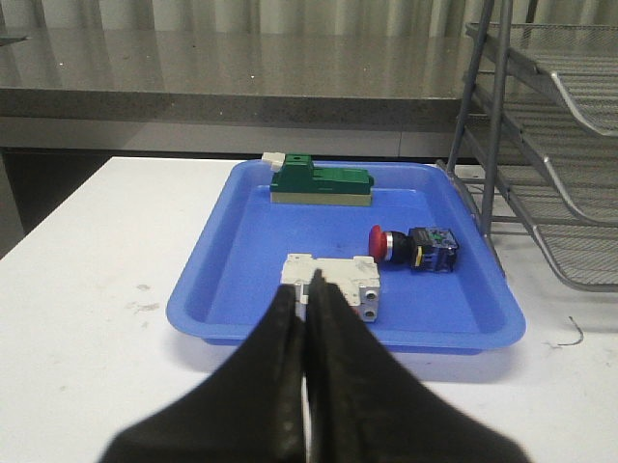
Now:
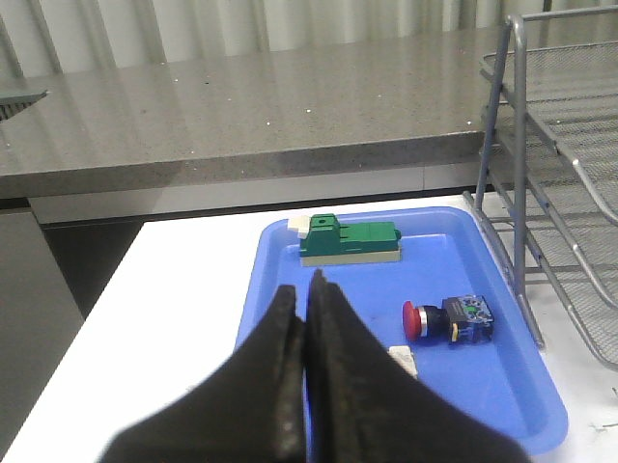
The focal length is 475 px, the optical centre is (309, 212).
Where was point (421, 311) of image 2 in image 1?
[388, 235]
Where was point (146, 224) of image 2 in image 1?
[113, 158]
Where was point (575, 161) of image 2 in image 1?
[555, 74]
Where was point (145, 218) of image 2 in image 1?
[113, 153]
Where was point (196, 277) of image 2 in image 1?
[161, 202]
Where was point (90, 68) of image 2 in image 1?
[74, 25]
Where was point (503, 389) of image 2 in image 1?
[462, 308]
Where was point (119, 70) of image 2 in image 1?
[105, 30]
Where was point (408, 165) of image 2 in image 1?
[387, 127]
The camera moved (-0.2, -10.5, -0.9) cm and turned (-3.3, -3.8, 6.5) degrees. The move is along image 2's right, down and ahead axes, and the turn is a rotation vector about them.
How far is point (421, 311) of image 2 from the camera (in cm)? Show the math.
Match in image 1: (388, 235)
Lens distortion: small
With the camera's turn undone = (388, 235) rotated by (3.3, 3.8, -6.5) degrees = (421, 197)
Parallax in y = 197 - 311 = -114 px
Pixels from centre = 197 - 212 = -15 px
Depth = (focal length * move down - pixels from centre * move ahead) / parallax = (475 * (-10.5) - (-15) * (-0.9)) / (-114) = (-4987.5 - 13.5) / (-114) = -5001 / (-114) = 43.9 cm
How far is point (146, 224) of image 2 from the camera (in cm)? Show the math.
Match in image 1: (113, 158)
Lens distortion: small
With the camera's turn undone = (113, 158) rotated by (3.3, 3.8, -6.5) degrees = (141, 152)
Parallax in y = 152 - 224 = -72 px
Pixels from centre = 152 - 212 = -60 px
Depth = (focal length * move down - pixels from centre * move ahead) / parallax = (475 * (-10.5) - (-60) * (-0.9)) / (-72) = (-4987.5 - 54) / (-72) = -5041.5 / (-72) = 70.0 cm
